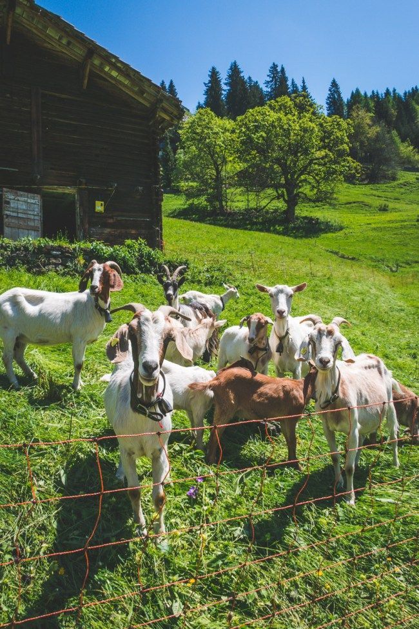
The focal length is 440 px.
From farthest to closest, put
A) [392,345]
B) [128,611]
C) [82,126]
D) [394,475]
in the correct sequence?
[82,126], [392,345], [394,475], [128,611]

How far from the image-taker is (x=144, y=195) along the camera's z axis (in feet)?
57.2

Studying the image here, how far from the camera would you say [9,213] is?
14.5 m

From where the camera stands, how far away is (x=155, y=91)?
16.2 m

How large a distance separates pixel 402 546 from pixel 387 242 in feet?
109

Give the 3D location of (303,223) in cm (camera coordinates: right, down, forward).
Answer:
(916, -887, 4312)

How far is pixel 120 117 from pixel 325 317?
423 inches

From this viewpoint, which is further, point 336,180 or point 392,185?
point 392,185

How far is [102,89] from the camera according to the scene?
16.3m

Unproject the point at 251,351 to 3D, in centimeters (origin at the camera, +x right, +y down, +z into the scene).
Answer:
(68, 60, 712)

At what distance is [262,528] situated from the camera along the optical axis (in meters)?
4.45

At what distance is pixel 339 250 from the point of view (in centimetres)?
3306

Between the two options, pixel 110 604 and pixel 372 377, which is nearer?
pixel 110 604

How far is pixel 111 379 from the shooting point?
5.09 metres

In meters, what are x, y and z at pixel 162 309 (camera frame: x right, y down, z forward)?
(-0.43, -0.05, 4.00)

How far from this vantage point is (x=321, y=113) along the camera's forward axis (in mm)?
46750

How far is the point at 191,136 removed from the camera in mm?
49000

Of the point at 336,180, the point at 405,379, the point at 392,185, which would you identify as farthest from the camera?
the point at 392,185

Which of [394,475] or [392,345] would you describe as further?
[392,345]

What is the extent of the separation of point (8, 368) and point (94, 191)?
1149 centimetres

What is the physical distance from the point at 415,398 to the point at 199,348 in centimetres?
352

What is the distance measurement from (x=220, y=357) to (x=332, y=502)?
3751 mm

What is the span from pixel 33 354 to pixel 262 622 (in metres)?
5.48
